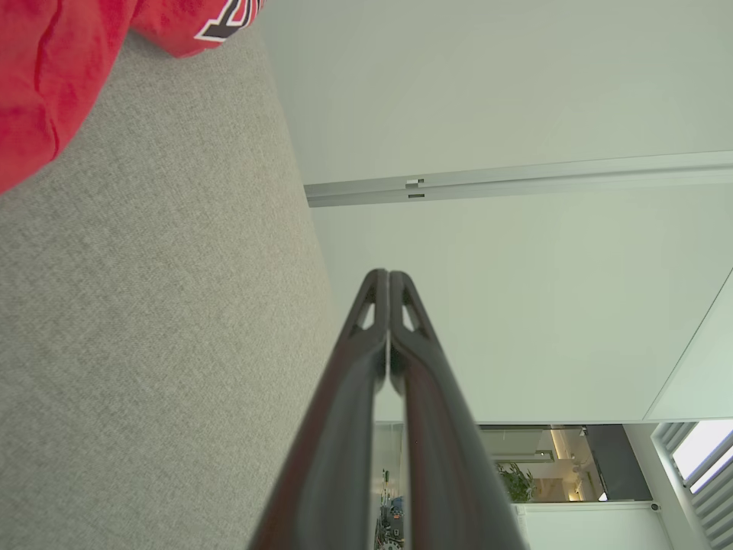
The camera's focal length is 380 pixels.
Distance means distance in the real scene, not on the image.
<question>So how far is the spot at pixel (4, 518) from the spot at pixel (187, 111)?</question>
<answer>18.8 centimetres.</answer>
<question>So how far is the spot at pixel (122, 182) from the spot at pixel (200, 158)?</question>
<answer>5.9 centimetres.</answer>
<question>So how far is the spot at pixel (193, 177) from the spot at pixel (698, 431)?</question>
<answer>320.1 centimetres.</answer>
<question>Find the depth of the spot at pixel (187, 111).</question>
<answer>19.9 centimetres.</answer>
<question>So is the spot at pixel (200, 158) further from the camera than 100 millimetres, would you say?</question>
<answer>Yes.</answer>
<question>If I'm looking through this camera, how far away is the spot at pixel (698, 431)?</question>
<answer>226.3 centimetres.</answer>
